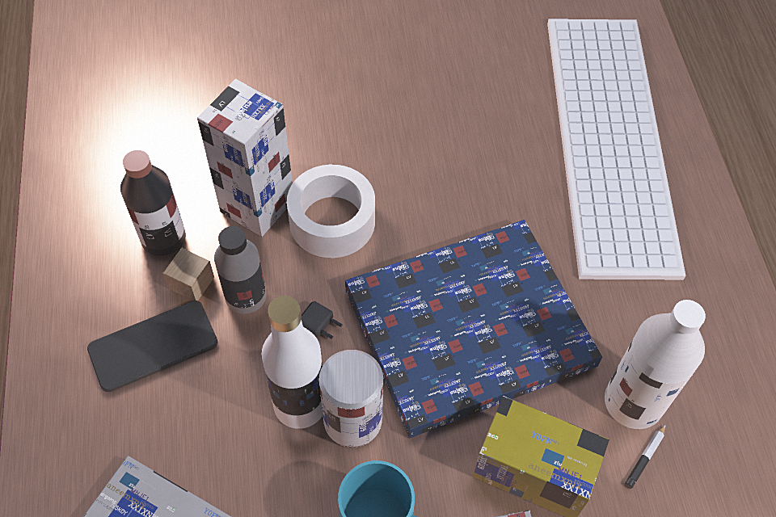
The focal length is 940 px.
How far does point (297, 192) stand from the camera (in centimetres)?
116.4

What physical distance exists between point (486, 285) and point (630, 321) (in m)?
0.182

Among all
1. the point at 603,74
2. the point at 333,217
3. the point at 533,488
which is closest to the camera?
the point at 533,488

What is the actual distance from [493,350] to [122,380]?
428 millimetres

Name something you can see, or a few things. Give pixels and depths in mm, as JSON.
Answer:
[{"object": "box", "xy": [247, 155], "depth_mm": 1042}]

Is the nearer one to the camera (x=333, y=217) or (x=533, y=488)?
(x=533, y=488)

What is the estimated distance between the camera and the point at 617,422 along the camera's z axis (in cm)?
106.6

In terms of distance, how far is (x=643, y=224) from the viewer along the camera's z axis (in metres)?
1.186

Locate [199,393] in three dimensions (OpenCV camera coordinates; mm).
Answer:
(-217, 155, 1077)

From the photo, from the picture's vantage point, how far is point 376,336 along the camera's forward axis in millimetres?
1086

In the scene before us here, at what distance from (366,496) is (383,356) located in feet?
0.518

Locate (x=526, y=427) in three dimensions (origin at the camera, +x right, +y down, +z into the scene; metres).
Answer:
(0.145, 0.177, 0.978)

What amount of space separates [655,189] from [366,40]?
0.466 metres

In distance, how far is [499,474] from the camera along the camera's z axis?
38.94 inches

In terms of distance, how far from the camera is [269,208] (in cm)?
116.3

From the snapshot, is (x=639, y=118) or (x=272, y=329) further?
(x=639, y=118)

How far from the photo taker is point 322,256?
3.843ft

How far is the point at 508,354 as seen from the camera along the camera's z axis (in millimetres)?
1077
